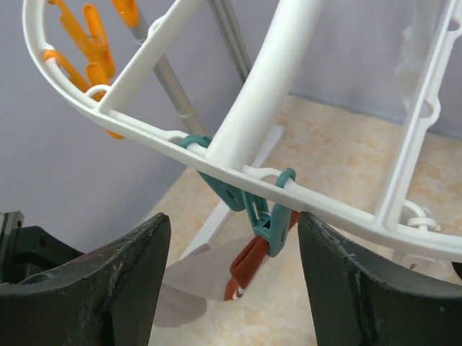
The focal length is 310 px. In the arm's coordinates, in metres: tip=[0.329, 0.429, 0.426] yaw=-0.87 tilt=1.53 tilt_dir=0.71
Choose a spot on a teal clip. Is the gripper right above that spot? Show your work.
Teal clip: pixel (270, 223)
Going straight down, the gripper lands at: (254, 250)
Offset right in the picture ~ 0.012 m
Offset up in the picture ~ 0.010 m
Picture right, in the arm's axes = (cos(yaw), sin(yaw)) = (cos(-0.87), sin(-0.87)) = (0.645, -0.764)
Picture up, in the arm's axes = (-sin(yaw), cos(yaw)) = (0.764, 0.645)
Move = offset right * picture right + offset up * picture up = 0.012 * (0.645, -0.764) + 0.010 * (0.764, 0.645) = (0.015, -0.003) m
Goal = tip + move = (0.329, 0.429) + (0.015, -0.003) = (0.344, 0.426) m
Length of the move = sqrt(0.015**2 + (-0.003)**2) = 0.015 m
Lined up (within 0.02 m)? 0.015 < 0.02, so yes
